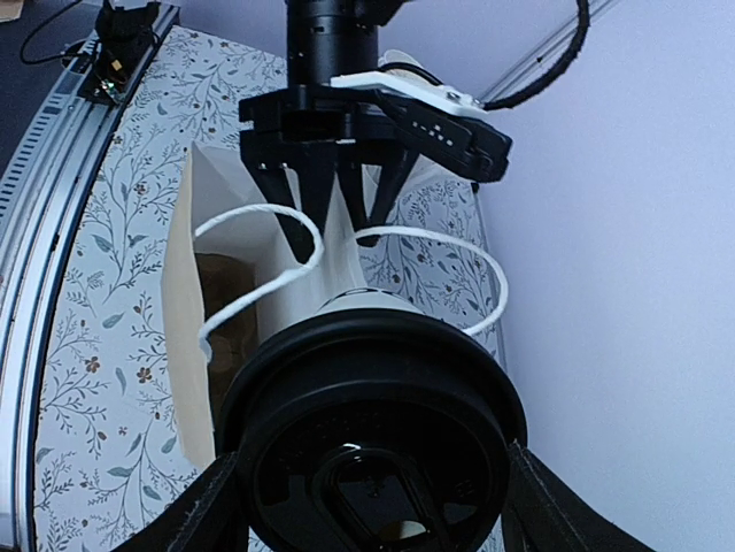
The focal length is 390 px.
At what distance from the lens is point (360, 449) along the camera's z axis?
0.259 feet

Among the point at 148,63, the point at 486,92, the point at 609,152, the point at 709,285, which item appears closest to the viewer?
the point at 709,285

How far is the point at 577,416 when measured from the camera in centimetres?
55.1

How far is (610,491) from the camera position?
1.508ft

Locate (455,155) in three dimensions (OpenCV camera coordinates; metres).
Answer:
(0.038, -0.052, 0.165)

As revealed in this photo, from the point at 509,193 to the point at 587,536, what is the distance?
0.808 meters

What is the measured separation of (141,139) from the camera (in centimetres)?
47.9

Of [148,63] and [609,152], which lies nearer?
[148,63]

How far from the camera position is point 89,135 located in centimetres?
43.4

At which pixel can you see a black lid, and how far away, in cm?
[373,449], 7.9 cm

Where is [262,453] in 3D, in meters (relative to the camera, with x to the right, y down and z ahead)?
(-0.024, 0.040, 0.078)

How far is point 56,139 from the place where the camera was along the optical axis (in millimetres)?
404

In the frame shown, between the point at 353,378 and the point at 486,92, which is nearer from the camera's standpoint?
the point at 353,378

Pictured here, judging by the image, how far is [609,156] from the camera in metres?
0.581

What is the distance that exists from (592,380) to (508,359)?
0.612ft

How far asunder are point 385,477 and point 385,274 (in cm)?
54.3

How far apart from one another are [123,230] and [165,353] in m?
0.166

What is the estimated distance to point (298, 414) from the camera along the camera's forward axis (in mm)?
77
